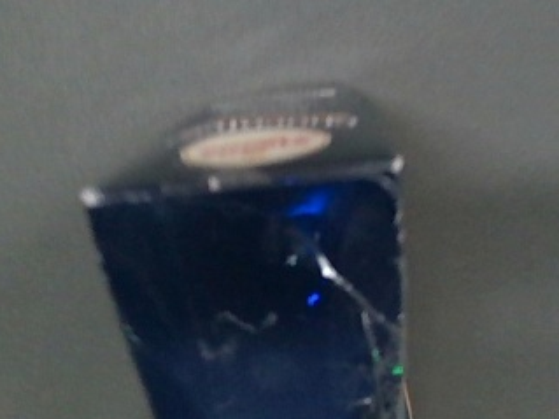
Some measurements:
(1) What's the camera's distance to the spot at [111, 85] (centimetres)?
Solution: ~19.6cm
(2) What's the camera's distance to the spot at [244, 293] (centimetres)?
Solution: ~10.1cm
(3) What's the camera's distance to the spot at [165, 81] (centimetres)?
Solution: ~19.5cm
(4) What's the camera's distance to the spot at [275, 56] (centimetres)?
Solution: ~19.1cm
